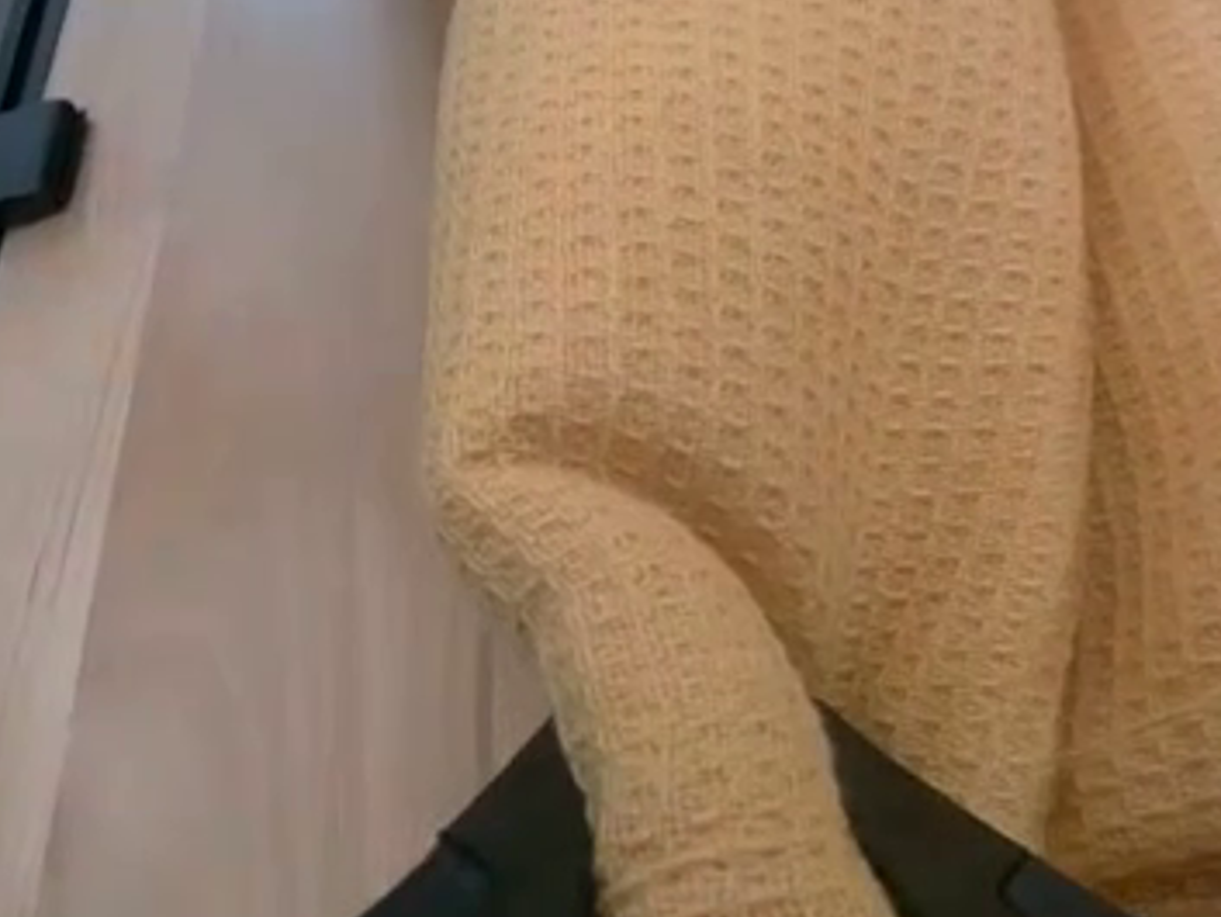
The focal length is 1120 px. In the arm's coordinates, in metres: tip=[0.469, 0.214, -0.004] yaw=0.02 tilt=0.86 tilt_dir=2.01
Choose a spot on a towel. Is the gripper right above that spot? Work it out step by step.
Towel: at (735, 911)
Spot straight below the gripper: (707, 743)
Gap right in the image: about 0.014 m
Gap up in the image: about -0.019 m
Image right, in the arm's axes = (cos(yaw), sin(yaw)) = (cos(0.02), sin(0.02)) = (1.000, 0.020)
Image up, in the arm's axes = (-sin(yaw), cos(yaw)) = (-0.020, 1.000)
Move = gap right * image right + gap up * image up = 0.014 * (1.000, 0.020) + (-0.019) * (-0.020, 1.000) = (0.014, -0.019) m
Target = tip + move = (0.469, 0.214) + (0.014, -0.019) = (0.483, 0.195) m
Length of the move = sqrt(0.014^2 + (-0.019)^2) = 0.024 m
Lined up (within 0.02 m)? 0.024 >= 0.02, so no
